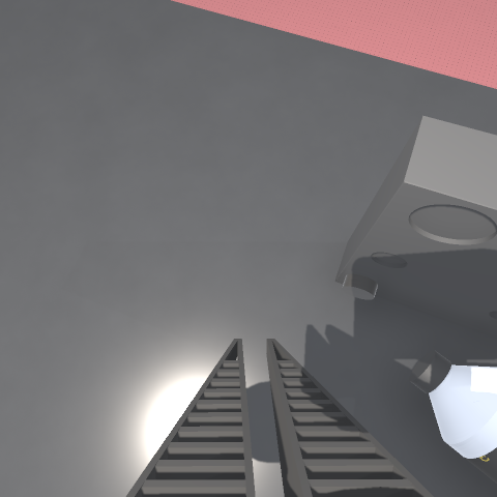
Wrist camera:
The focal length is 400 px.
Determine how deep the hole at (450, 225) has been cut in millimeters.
3
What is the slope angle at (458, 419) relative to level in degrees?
60
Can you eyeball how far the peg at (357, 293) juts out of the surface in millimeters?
11
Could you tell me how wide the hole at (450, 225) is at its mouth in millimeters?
42
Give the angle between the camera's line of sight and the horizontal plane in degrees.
70
